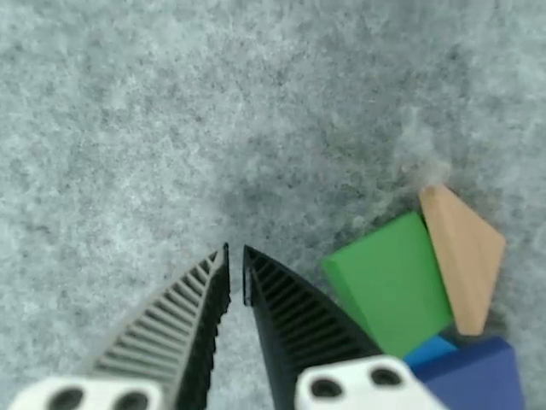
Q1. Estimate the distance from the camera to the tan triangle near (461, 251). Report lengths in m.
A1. 0.111 m

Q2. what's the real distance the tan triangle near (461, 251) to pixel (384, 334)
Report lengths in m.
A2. 0.032 m

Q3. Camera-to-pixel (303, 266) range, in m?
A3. 0.125 m

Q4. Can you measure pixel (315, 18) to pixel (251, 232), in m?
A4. 0.069 m

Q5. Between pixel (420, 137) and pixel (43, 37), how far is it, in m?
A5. 0.120 m

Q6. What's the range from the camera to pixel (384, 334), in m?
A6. 0.109 m

